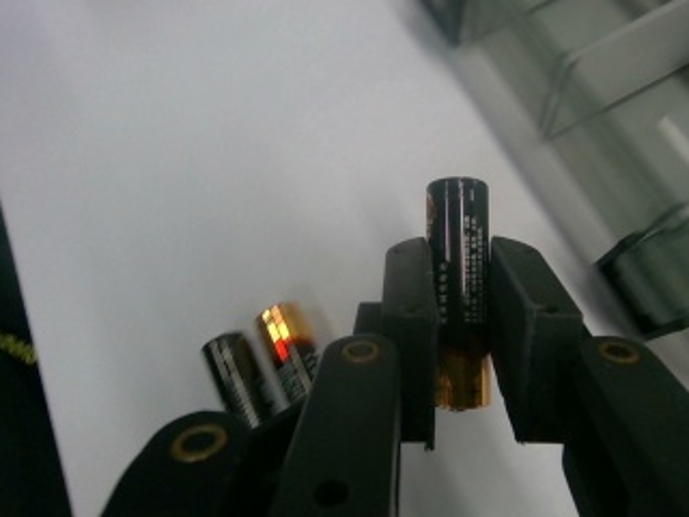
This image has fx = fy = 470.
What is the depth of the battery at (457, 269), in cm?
9.7
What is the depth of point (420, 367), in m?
0.076
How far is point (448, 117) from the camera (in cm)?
16.6
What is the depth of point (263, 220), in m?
0.163
